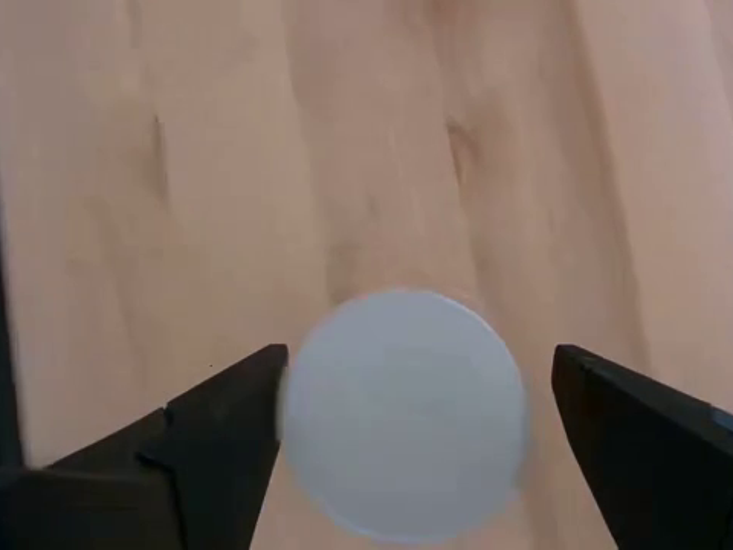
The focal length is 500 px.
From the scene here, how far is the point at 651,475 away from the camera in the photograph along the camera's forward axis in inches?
2.88

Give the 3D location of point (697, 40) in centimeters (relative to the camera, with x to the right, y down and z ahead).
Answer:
(10.8, -7.7, 15.9)

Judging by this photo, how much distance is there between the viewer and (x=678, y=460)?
67 mm

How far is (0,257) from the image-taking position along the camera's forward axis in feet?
0.530

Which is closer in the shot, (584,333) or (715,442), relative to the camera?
(715,442)

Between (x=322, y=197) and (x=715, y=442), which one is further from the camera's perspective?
(x=322, y=197)

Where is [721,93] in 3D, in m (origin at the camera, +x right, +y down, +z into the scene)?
(0.115, -0.059, 0.156)

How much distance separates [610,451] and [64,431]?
15.4 centimetres

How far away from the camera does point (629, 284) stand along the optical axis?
0.152 metres

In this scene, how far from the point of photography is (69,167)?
6.45 inches

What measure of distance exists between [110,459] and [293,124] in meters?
0.124

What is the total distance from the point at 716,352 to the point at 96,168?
20.5cm

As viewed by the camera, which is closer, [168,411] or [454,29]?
[168,411]

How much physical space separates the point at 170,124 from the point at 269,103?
33 millimetres

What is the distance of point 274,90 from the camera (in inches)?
6.43

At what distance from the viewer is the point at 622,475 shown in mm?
81

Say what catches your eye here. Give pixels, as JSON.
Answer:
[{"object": "white cap", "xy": [403, 413]}]

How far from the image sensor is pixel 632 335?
15.0 cm
